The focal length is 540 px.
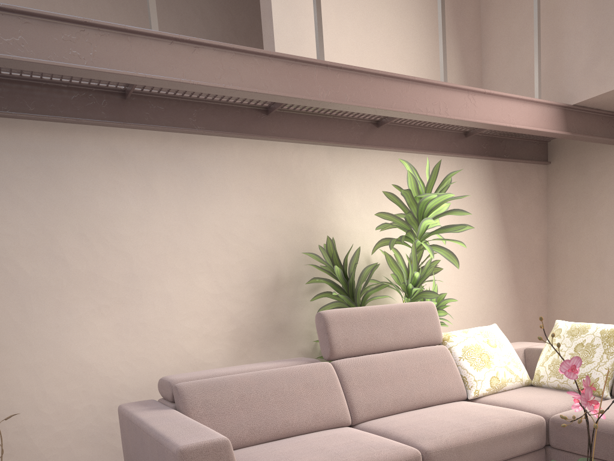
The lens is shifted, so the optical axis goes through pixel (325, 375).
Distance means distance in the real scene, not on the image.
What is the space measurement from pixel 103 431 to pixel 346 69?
2433 mm

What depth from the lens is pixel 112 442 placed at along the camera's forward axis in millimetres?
3179

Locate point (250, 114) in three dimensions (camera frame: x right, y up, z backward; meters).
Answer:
(-0.47, 1.63, -3.41)

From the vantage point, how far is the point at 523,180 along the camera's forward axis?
4.75 meters

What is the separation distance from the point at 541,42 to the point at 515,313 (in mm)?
2083

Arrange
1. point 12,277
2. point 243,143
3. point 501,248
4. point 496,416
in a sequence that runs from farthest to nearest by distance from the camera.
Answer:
point 501,248 → point 243,143 → point 12,277 → point 496,416

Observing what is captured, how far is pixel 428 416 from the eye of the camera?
8.79ft

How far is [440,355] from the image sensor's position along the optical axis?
10.1ft

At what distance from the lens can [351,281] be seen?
3.44 meters

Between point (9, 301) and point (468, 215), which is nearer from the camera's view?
point (9, 301)

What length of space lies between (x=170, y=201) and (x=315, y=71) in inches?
43.3

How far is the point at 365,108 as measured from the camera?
3.02 m

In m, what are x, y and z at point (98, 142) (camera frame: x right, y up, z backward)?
(-1.25, 1.28, -2.99)

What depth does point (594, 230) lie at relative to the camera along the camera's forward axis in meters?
4.58

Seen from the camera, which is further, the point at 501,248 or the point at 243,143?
the point at 501,248

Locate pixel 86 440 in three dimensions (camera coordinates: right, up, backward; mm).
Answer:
(-1364, -368, -3106)

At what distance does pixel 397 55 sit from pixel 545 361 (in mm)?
2571

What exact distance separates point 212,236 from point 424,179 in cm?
179

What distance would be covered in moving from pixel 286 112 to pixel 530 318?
2820 millimetres

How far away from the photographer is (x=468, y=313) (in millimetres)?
4554

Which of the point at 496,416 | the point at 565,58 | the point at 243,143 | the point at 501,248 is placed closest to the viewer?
the point at 496,416

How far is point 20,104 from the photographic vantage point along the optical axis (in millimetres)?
2778

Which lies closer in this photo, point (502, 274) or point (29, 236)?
point (29, 236)
